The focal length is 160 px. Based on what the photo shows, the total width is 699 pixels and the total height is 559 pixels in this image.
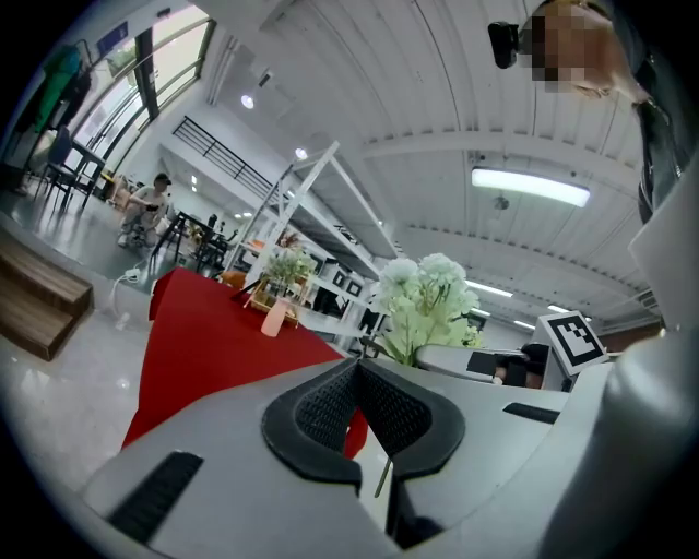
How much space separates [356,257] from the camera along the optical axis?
1734 mm

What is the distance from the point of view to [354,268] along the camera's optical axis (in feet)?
7.683

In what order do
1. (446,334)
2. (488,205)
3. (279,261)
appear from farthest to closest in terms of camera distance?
(488,205), (279,261), (446,334)

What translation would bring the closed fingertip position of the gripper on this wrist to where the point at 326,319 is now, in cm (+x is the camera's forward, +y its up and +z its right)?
(198.2, -47.4, -36.6)

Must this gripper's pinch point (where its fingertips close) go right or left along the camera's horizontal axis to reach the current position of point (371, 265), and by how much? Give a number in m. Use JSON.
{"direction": "right", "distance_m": 0.203}

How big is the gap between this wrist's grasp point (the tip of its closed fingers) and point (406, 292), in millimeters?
127

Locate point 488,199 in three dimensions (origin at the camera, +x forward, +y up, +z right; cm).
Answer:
(171.2, 106.2, 179.6)

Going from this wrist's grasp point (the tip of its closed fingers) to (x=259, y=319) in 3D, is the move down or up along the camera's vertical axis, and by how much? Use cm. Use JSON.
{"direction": "down", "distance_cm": 10.4}

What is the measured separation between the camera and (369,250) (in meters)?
2.721

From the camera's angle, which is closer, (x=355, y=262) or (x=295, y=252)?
(x=295, y=252)

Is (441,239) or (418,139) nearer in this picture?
(418,139)

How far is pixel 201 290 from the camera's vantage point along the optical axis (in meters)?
0.507

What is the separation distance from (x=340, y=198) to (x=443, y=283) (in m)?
1.637

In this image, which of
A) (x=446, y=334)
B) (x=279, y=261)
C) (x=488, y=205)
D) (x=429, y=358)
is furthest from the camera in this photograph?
(x=488, y=205)

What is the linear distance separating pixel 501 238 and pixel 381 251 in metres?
2.095

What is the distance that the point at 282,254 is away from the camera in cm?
52.7

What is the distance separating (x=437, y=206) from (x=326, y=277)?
7.099 ft

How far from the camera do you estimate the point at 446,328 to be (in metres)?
0.158

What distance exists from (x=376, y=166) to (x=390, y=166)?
0.223 metres

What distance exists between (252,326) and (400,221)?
10.887 feet

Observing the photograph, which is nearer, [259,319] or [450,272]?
[450,272]

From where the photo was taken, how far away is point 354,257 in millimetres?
1780

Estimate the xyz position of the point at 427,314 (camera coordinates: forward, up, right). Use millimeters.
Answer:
(174, -41, 83)

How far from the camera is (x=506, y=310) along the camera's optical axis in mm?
4190

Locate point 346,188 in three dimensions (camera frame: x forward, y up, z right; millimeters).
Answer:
(1350, 800, -61)

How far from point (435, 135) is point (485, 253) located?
7.742 feet

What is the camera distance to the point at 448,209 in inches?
90.53
